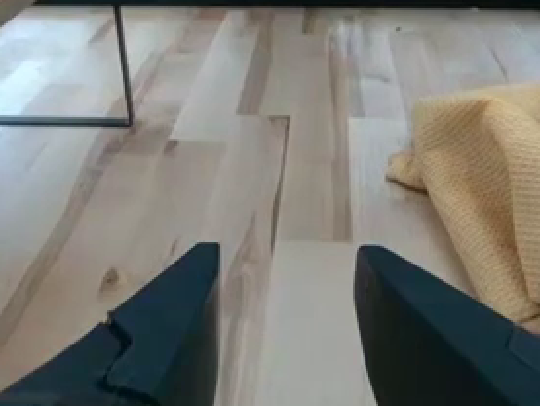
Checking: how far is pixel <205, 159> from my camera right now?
approx. 45.5 cm
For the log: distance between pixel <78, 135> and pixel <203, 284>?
approx. 42.8 cm
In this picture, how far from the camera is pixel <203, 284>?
approx. 8.7 cm
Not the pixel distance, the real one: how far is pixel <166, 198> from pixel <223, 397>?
approx. 16.3 cm
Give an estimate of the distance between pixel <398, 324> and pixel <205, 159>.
approx. 37.7 cm
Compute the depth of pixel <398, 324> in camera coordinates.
approx. 8.6 cm
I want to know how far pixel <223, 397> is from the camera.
approx. 28.7 cm
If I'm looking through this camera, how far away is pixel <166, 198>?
approx. 41.5 cm
